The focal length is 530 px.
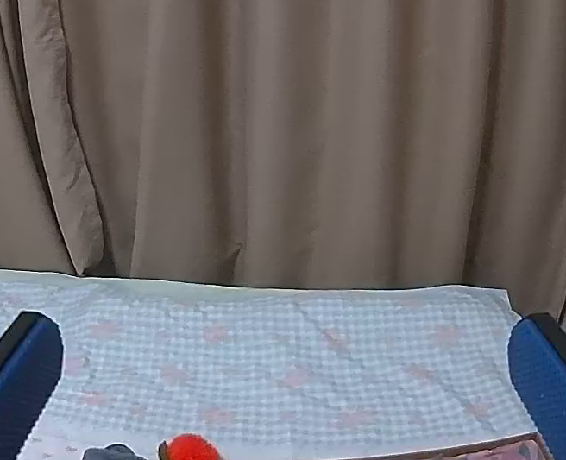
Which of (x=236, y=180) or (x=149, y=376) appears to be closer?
(x=149, y=376)

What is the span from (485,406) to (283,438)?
1.000ft

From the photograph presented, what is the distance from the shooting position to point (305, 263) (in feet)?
3.742

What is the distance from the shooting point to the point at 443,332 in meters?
0.876

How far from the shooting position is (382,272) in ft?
3.633

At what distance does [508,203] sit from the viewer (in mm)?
1079

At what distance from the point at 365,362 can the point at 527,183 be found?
0.533 m

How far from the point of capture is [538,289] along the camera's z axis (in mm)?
1176

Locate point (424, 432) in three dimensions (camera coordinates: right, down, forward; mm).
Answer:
(202, 297, 711)

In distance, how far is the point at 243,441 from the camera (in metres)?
0.710

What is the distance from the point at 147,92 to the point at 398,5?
47.5 cm

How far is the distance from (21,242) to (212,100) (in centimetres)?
54.5

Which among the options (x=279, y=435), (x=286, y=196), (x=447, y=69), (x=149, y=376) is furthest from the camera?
(x=286, y=196)

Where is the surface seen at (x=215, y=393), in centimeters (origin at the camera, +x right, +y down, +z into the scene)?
(-10.4, 25.5, 79.4)

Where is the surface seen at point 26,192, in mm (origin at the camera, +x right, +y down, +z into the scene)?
(-539, -66, 1022)

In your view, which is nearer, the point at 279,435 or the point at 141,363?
the point at 279,435

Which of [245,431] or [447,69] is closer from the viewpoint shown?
[245,431]

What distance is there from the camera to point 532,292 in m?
1.183

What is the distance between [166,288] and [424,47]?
67.4cm

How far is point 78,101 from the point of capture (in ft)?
3.204

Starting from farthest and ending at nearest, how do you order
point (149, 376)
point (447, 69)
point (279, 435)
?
point (447, 69), point (149, 376), point (279, 435)

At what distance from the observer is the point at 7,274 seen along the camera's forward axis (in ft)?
3.484

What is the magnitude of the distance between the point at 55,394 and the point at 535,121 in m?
1.016
